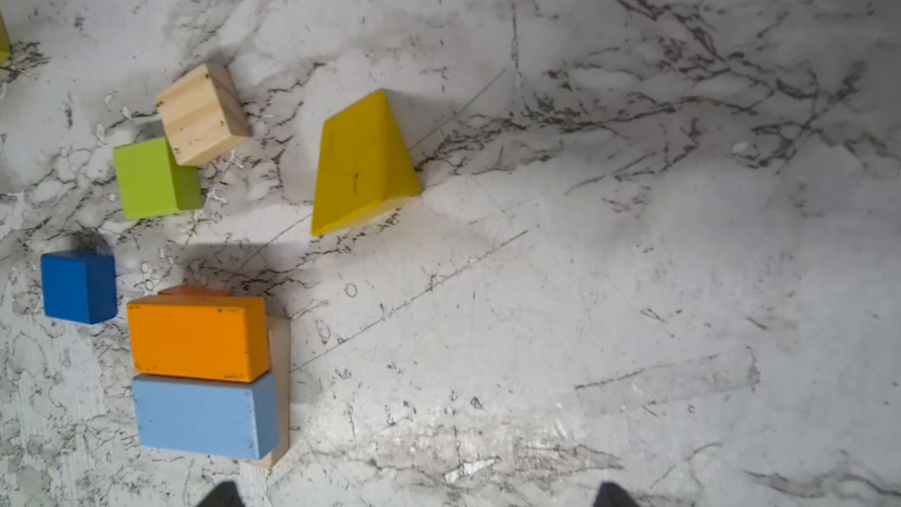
Q1. Which half of the photo would you search to find the blue cube at x=78, y=273, left or right?
Options: right | left
A1. left

Q2. If you guide a person facing the camera toward the green cube at x=157, y=185 by clock directions, with 12 straight ahead, is it closer to 3 o'clock or 9 o'clock?
Options: 9 o'clock | 3 o'clock
A2. 3 o'clock

Q3. Counting pixel rows from the top of the image, which of the tan cube at x=199, y=107 or the blue cube at x=78, y=273 has the lower row index?
Options: the blue cube | the tan cube
A3. the tan cube

